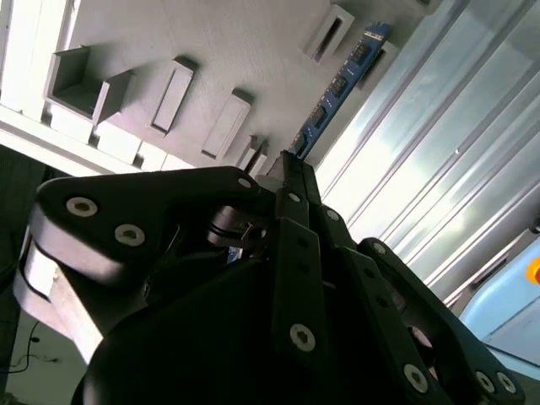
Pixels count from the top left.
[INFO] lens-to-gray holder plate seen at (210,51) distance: 23.9 centimetres
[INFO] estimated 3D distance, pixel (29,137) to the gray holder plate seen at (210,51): 17.8 centimetres
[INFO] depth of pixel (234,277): 8.2 centimetres
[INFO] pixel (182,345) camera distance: 6.1 centimetres
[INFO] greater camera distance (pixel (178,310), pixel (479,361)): pixel (479,361)
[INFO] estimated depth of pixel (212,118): 26.4 centimetres
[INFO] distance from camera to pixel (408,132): 27.4 centimetres
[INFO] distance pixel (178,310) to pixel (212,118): 21.6 centimetres
